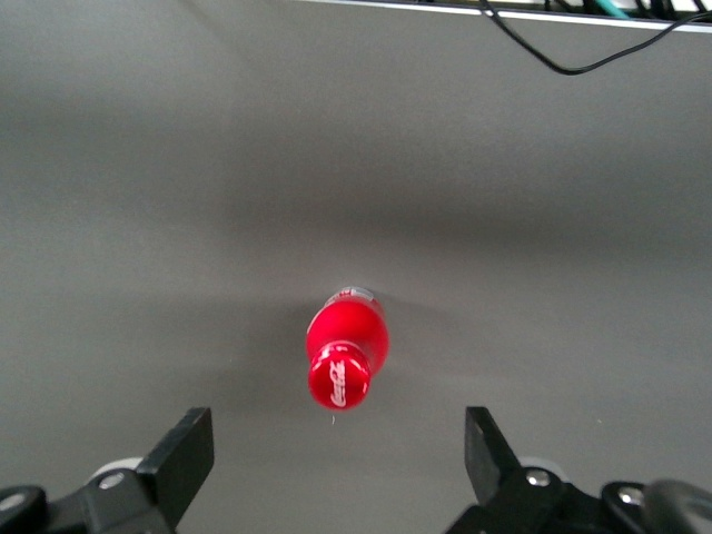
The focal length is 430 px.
camera to the upright coke bottle at pixel (348, 350) distance pls
I need it in cm. Roughly is fine. Just the number. Answer: 21
How far is pixel (198, 501) from where the picture was taken in cm? Roughly is fine. Just the number. Answer: 38
Distance of pixel (496, 336) from the lens in cm? Roughly is fine. Just the number. Answer: 37
What's the z-distance of pixel (377, 215) from the camera in cm? Roughly is fine. Just the number. Answer: 37
